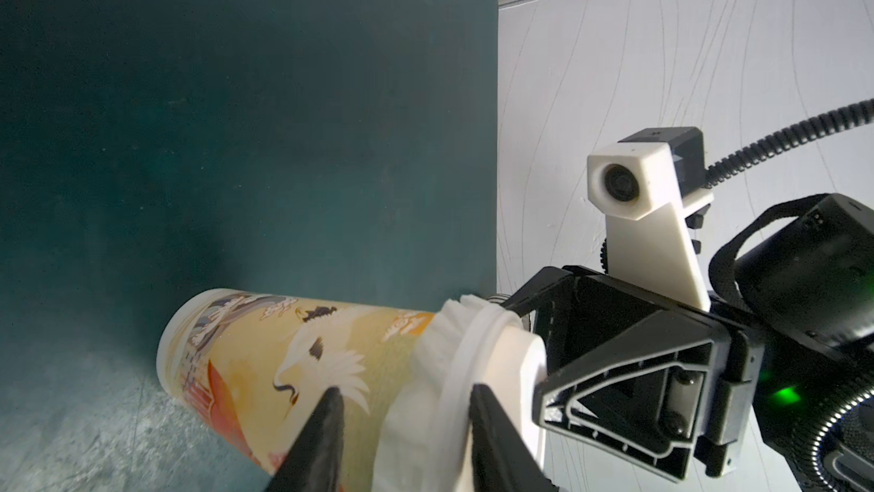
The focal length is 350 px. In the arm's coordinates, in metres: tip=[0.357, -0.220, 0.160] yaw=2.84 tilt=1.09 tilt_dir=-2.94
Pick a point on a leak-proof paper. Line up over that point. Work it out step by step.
Leak-proof paper: pixel (401, 430)
Going straight down, the gripper lands at: (406, 413)
Offset right in the image ≈ -0.001 m
Offset up in the image ≈ -0.004 m
Image right, in the arm's axes = (cos(yaw), sin(yaw)) = (cos(2.84), sin(2.84)) = (-0.955, 0.297)
Image up, in the arm's axes = (-sin(yaw), cos(yaw)) = (-0.297, -0.955)
Move = offset right × image right + offset up × image up = -0.001 × (-0.955, 0.297) + (-0.004) × (-0.297, -0.955) = (0.002, 0.004) m
Goal = tip + move = (0.357, -0.220) + (0.002, 0.004) = (0.359, -0.216) m
Distance to move = √(0.002² + 0.004²) = 0.004 m
Lined up before moving (within 0.02 m)? 0.004 < 0.02, so yes
